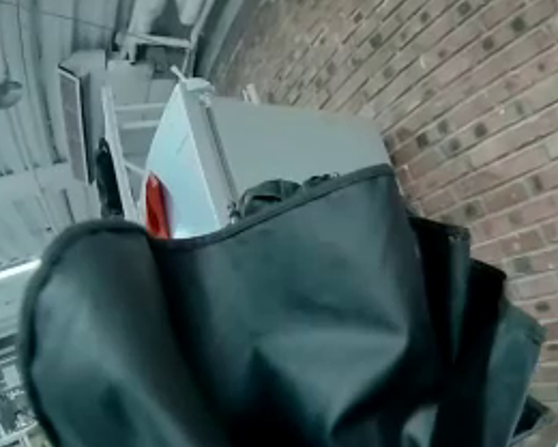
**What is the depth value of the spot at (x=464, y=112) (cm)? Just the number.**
73.3

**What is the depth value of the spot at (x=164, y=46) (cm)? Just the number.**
181.3

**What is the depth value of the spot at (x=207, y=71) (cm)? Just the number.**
204.2

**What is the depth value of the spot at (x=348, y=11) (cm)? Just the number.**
101.9

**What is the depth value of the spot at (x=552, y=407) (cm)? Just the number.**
55.1

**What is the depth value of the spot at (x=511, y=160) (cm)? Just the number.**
64.2

